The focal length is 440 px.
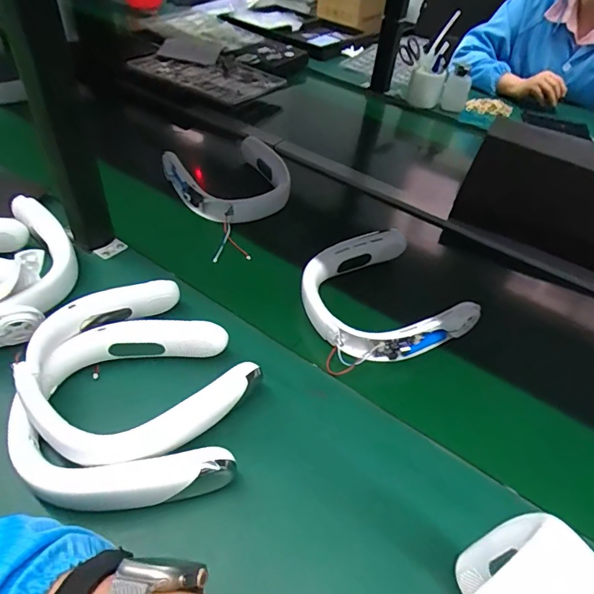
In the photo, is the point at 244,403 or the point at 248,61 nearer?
the point at 244,403

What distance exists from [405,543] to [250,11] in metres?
1.76

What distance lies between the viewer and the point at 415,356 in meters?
0.57

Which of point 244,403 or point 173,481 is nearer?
point 173,481

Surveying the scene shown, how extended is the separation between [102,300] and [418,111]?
1.00 m

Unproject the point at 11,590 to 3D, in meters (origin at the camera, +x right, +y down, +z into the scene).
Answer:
(-0.156, 0.160, 0.241)

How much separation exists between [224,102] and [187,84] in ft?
0.34

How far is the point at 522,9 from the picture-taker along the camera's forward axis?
3.933ft

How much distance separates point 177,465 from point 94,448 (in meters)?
0.07

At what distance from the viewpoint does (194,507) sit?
0.41 metres

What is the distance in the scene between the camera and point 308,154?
3.133ft

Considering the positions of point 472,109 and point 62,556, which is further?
point 472,109

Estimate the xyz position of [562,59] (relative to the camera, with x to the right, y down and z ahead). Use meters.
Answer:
(0.727, -0.651, 1.210)

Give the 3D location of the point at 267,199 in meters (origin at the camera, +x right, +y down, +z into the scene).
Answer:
(-0.049, -0.161, 0.731)

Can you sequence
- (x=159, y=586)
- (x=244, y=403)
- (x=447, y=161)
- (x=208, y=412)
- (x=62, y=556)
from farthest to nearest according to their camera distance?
(x=447, y=161) > (x=244, y=403) > (x=208, y=412) > (x=62, y=556) > (x=159, y=586)

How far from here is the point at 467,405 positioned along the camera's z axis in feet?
1.75

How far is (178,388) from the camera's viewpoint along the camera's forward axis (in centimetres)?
49.7

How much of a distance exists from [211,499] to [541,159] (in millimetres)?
835

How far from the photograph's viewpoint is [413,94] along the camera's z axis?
111.5 cm

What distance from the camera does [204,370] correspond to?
0.51 metres

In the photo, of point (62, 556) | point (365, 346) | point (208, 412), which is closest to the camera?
point (62, 556)

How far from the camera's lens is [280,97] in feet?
4.27

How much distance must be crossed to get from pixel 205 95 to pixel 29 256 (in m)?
0.65
